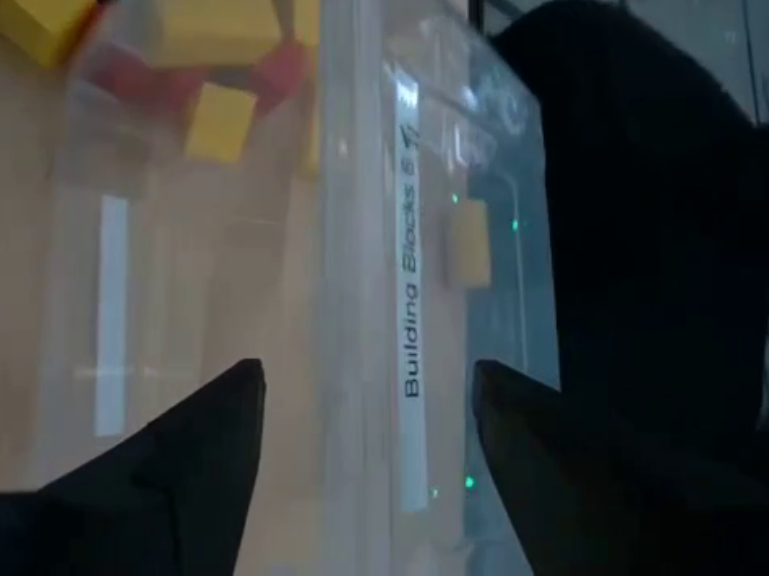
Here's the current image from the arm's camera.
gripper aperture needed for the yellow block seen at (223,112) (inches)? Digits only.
1.3
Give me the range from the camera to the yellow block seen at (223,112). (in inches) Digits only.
11.3
